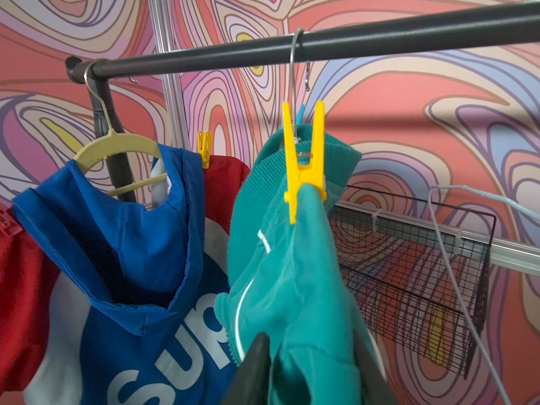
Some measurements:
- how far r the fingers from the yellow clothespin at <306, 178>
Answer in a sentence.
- That's about 8.1 cm.
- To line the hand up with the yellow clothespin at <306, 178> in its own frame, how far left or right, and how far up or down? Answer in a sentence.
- Move the gripper 0.1 cm to the left and 2.8 cm up.
